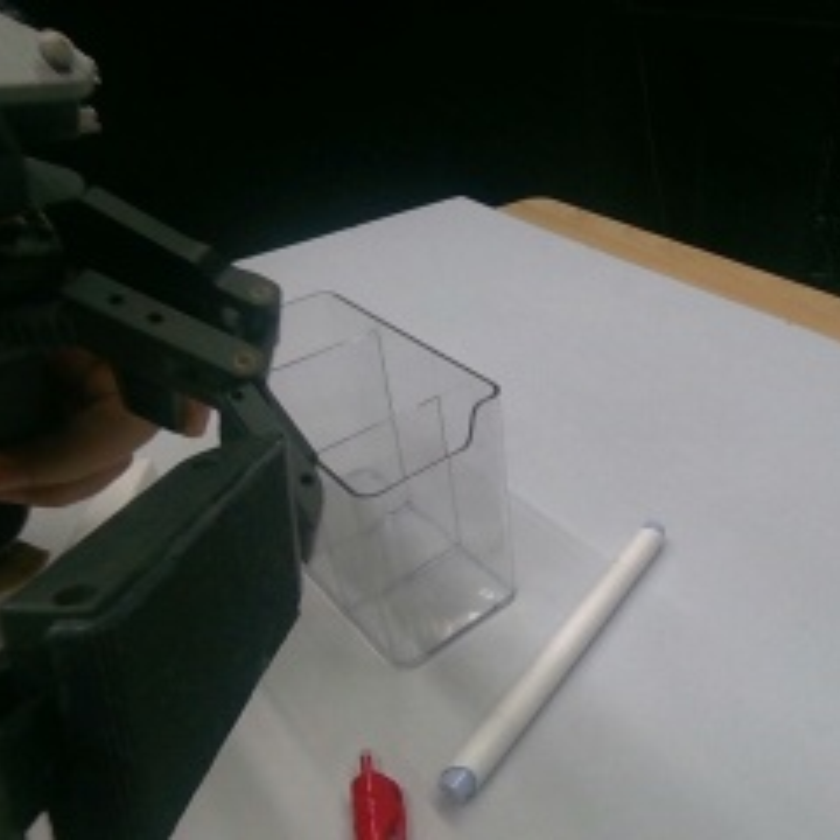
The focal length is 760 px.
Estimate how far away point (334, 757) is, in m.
0.26
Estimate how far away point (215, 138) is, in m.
1.12
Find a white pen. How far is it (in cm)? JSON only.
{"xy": [463, 778], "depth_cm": 24.2}
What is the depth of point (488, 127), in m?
1.45
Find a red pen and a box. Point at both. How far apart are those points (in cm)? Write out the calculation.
Red pen: pixel (376, 796), depth ≈ 23.9 cm
Box: pixel (418, 533), depth ≈ 26.4 cm
Offset across the image ≈ 8.0 cm
Depth offset = 26.4 − 23.9 = 2.5 cm
Total distance = √(offset across the image² + depth offset²) = √(8.0² + 2.5²) = 8.4 cm
